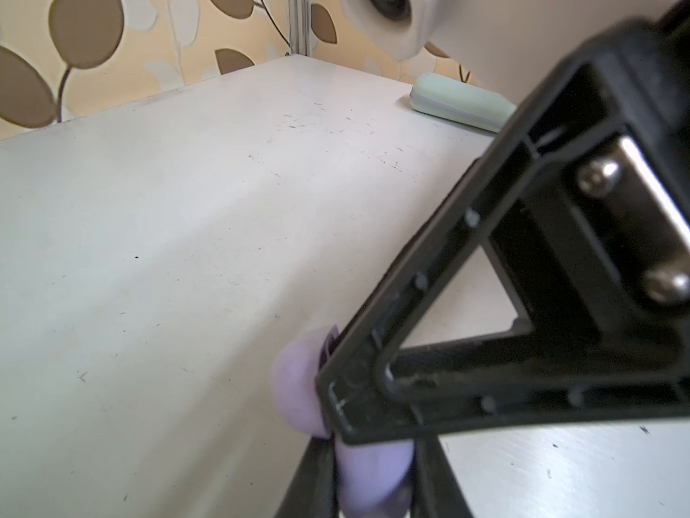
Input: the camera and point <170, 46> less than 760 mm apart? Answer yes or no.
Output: yes
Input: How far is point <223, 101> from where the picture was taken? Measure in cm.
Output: approximately 50.0 cm
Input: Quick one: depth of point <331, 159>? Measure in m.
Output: approximately 0.391 m
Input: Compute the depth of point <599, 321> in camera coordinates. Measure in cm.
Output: approximately 6.1 cm
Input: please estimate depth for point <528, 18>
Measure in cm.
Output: approximately 7.6 cm
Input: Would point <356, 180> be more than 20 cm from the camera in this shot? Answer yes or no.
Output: yes
